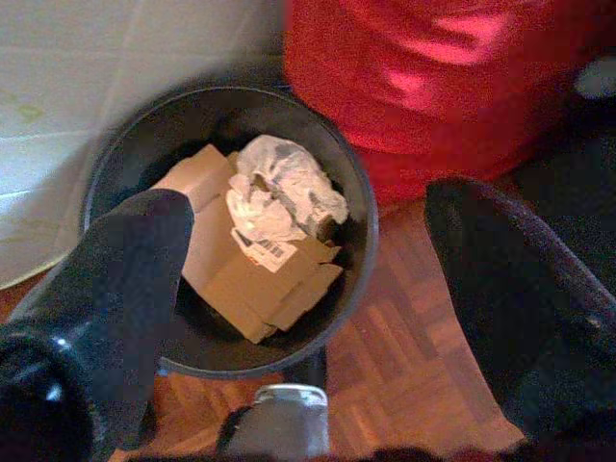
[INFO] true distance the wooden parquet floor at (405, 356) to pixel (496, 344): 61.0 cm
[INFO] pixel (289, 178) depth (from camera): 46.4 cm
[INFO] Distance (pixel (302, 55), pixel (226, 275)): 30.7 cm
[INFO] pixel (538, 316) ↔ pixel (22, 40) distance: 33.3 cm
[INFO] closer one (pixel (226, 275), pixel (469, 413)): Pixel (226, 275)
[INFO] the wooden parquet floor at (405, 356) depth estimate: 63.6 cm
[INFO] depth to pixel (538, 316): 6.2 cm
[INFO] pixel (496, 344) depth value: 7.2 cm
